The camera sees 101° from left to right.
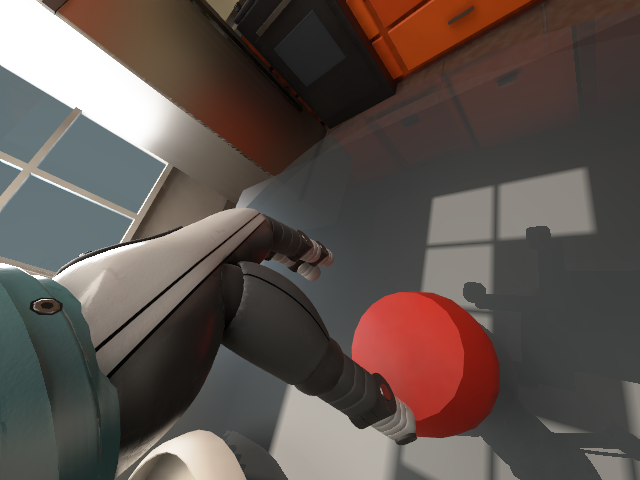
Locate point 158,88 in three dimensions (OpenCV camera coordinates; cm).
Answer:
(-79.7, -74.8, 130.3)

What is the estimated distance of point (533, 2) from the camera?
4.116 ft

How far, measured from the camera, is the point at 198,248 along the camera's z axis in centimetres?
7.9

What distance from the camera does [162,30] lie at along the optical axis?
133.9 centimetres

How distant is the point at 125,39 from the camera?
1222 mm

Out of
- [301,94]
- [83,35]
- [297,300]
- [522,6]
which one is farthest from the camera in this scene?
[301,94]

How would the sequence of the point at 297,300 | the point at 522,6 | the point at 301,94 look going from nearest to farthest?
the point at 297,300, the point at 522,6, the point at 301,94

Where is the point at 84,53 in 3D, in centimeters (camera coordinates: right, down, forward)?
(-108.0, -85.5, 121.0)

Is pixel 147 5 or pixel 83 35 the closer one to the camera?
pixel 83 35

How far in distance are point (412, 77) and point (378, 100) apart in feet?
0.79

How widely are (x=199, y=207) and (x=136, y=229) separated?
0.67 metres

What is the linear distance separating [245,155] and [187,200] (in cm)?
155.8

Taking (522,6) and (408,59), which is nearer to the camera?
(522,6)

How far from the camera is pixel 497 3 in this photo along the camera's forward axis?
127.2 centimetres

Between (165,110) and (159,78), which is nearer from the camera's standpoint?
(159,78)

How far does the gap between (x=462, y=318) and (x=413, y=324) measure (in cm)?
3.1

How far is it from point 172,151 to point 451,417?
6.798 feet

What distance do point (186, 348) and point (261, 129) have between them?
1845 millimetres

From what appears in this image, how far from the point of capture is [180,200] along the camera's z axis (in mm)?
2784

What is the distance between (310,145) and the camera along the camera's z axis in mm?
2019

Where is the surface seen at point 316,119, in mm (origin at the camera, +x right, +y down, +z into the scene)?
(-28, -955, 2092)

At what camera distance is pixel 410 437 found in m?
0.12

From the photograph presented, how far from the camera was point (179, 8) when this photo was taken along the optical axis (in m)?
1.41
